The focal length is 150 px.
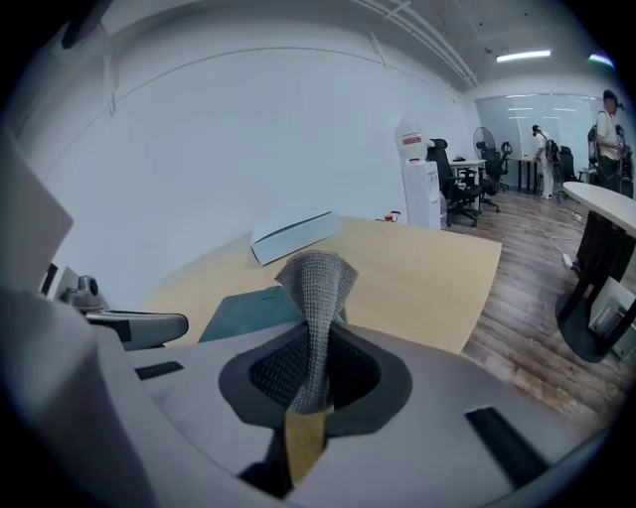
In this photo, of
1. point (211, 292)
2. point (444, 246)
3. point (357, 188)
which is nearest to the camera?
point (444, 246)

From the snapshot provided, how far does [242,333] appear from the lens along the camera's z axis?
0.525 ft

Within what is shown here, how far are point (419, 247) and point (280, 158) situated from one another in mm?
1036

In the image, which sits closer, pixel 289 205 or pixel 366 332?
pixel 366 332

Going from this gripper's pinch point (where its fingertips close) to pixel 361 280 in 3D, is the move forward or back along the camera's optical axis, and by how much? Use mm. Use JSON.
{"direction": "forward", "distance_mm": 108}

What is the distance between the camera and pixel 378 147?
121.8 centimetres

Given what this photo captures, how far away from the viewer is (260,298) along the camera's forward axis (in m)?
0.214

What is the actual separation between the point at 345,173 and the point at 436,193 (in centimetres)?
108.8

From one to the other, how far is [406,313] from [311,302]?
0.376 ft

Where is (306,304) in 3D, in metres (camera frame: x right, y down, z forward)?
(-0.009, 0.037, 0.097)

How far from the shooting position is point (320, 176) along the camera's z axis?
1.077m

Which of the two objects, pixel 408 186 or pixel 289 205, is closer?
pixel 289 205

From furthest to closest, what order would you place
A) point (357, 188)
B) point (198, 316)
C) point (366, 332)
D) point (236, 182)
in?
point (357, 188) → point (236, 182) → point (198, 316) → point (366, 332)

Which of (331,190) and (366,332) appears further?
(331,190)

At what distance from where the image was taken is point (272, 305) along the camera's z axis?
0.194 m

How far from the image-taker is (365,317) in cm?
15.7

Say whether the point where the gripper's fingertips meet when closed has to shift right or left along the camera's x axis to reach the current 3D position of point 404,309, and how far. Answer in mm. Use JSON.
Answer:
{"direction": "right", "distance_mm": 101}

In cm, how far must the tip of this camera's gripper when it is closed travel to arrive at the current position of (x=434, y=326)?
12.1

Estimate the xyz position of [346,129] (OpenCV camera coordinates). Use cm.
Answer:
(22.0, -100.9, 105.3)

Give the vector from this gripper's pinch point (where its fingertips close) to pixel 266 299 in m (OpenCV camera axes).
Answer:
(-0.071, 0.020, 0.102)

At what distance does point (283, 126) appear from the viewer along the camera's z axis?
0.870 meters

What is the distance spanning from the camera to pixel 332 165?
1.092 meters

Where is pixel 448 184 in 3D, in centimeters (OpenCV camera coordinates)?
(159.4, -81.6, 144.0)

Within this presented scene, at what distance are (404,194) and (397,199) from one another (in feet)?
0.460

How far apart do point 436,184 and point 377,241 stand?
168.4cm

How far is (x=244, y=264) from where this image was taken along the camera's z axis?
0.428 meters

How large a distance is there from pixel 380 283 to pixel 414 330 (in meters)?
0.082
